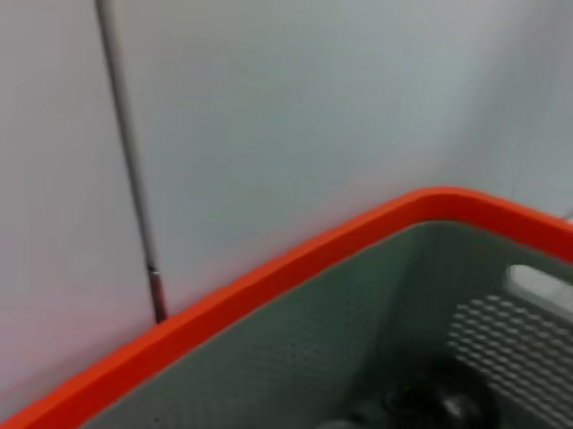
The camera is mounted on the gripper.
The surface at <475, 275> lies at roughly 15.8 inches from the camera.
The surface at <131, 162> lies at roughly 9.8 inches from the camera.
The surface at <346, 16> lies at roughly 11.4 inches from the camera.
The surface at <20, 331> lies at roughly 9.9 inches from the camera.
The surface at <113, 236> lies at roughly 10.2 inches from the camera.
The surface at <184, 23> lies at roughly 9.2 inches from the camera.
